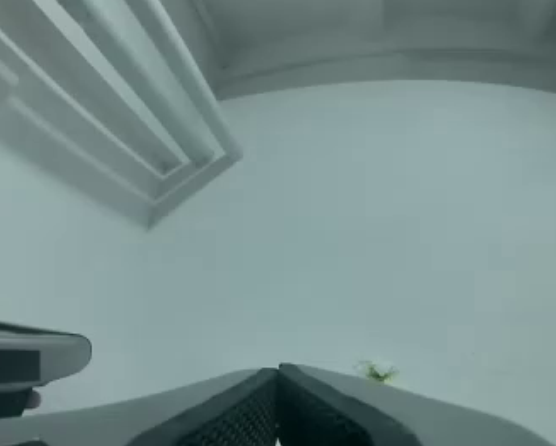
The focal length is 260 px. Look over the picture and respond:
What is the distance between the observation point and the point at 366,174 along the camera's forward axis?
1.128 metres

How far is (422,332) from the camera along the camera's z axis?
2.694ft

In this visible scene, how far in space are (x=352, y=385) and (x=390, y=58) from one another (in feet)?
6.757

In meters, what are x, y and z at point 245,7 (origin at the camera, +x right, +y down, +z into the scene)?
(-0.255, -1.658, 1.664)

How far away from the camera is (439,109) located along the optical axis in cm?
116.8

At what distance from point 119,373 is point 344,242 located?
49.47 inches

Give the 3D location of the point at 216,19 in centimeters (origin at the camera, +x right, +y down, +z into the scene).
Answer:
(-49.1, -162.2, 174.1)

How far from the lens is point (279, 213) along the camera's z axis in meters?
1.161

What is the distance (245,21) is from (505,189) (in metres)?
2.110

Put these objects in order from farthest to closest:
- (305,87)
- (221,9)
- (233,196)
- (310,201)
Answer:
(221,9) → (305,87) → (233,196) → (310,201)

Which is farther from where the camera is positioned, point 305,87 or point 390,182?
point 305,87

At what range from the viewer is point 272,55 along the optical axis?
6.032 feet

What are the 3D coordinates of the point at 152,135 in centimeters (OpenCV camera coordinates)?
(-65.6, -46.2, 124.4)

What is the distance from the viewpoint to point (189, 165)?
142.5cm

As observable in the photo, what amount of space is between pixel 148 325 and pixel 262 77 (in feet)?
5.731

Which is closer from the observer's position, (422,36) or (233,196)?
(233,196)

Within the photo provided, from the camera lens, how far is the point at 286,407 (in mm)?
90

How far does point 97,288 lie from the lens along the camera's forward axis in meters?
1.039

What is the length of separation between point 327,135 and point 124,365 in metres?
1.541

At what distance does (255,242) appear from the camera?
1136 mm

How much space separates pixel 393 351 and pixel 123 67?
1.485m

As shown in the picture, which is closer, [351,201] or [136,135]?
[351,201]

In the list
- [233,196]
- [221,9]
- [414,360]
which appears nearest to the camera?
[414,360]
